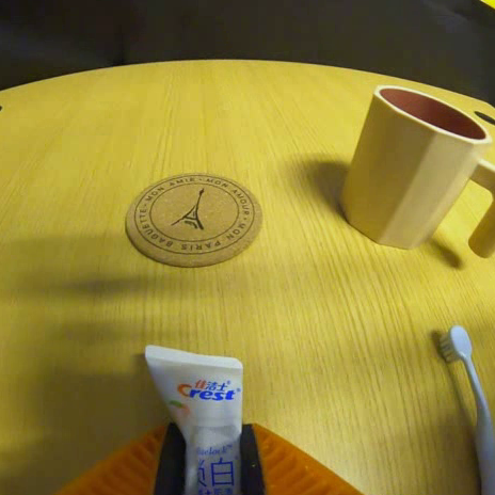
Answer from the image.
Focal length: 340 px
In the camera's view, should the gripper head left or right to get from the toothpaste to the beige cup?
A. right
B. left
A.
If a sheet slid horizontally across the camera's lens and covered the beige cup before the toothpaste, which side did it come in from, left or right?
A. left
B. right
B.
